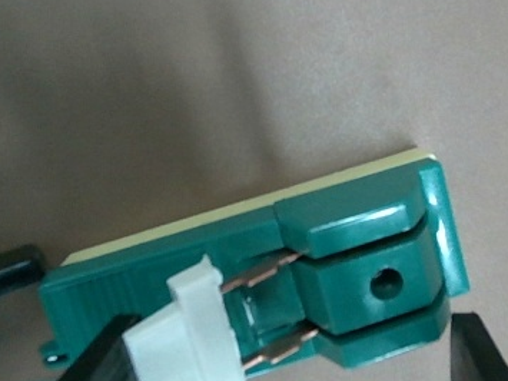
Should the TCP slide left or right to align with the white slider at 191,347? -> Left.
